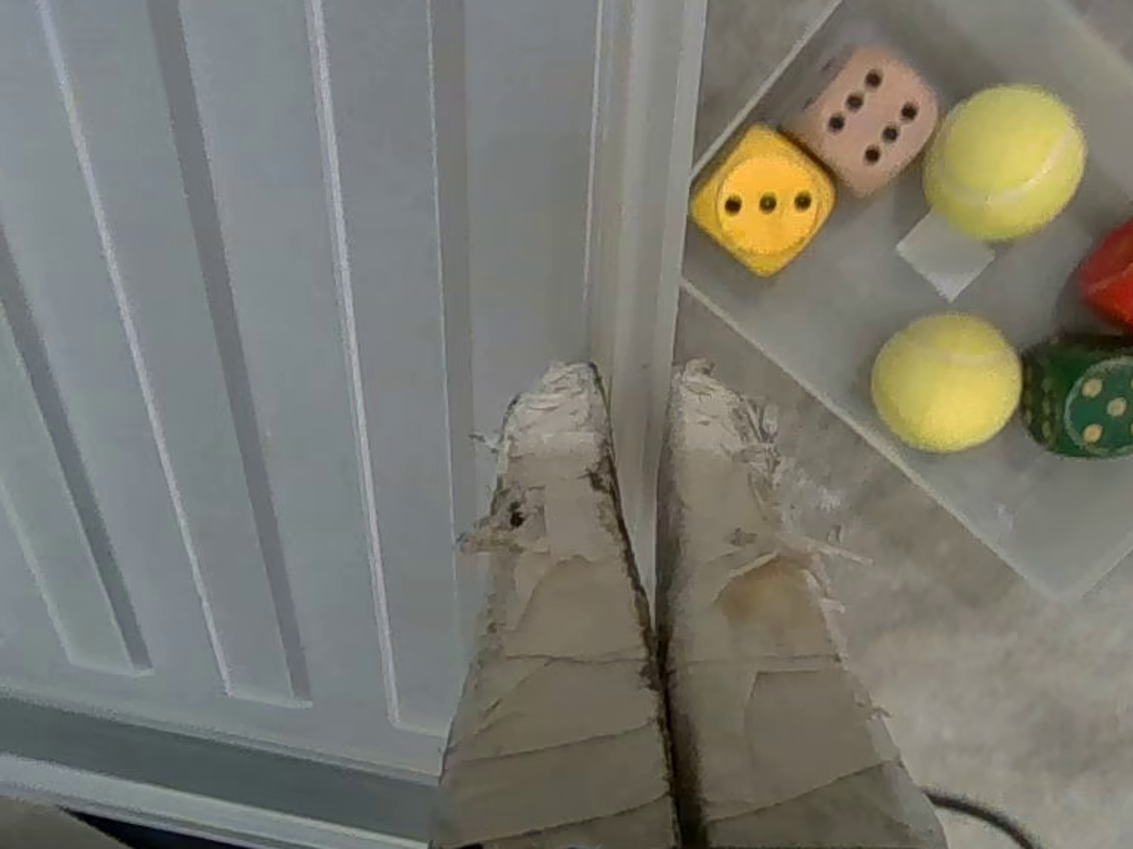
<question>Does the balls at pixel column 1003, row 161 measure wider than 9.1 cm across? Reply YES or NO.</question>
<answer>NO.</answer>
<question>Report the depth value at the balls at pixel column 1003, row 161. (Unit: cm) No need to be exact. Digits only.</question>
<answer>39</answer>
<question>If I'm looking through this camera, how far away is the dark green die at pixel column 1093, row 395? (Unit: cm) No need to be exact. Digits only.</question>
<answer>42</answer>
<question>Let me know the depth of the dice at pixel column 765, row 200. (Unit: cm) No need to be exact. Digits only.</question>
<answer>41</answer>
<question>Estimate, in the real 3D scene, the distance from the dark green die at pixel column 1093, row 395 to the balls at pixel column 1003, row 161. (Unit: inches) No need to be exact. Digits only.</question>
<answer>5</answer>
